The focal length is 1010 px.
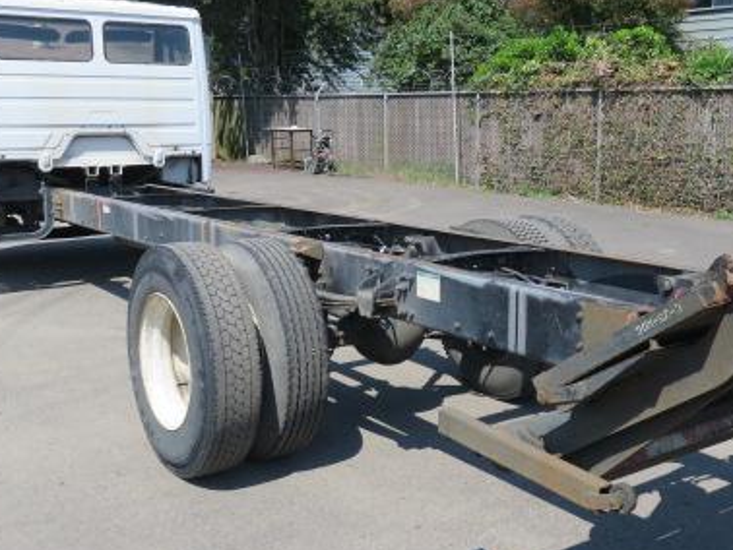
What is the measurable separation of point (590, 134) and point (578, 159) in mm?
490

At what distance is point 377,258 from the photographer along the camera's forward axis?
437 cm

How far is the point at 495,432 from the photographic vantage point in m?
3.31

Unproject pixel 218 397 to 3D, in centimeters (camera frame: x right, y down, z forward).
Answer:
(-62, 52, 436)

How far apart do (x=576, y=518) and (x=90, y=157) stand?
6.57 meters

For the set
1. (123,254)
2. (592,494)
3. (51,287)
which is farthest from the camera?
(123,254)

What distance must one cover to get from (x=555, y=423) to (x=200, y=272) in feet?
6.26

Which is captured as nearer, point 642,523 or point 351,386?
point 642,523

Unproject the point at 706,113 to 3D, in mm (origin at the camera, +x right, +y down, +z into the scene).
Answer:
(4685, -2230, 13510)

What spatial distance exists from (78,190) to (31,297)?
1.05m

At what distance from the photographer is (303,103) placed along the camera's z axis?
24.5m

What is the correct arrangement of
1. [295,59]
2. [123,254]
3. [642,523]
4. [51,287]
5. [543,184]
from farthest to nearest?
[295,59] > [543,184] > [123,254] > [51,287] > [642,523]

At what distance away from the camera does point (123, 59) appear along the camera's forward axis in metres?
9.64

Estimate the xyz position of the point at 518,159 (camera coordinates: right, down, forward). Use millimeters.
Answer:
(2606, -1978, 17138)

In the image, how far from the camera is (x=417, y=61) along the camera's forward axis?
932 inches

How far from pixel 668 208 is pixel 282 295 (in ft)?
35.9

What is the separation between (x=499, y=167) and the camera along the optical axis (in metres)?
17.5

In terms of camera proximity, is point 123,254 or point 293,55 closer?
point 123,254

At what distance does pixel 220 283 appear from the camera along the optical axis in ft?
14.8

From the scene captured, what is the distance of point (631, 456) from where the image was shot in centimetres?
312

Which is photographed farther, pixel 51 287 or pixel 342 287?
pixel 51 287

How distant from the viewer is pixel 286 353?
14.3ft

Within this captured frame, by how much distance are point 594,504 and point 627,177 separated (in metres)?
12.5
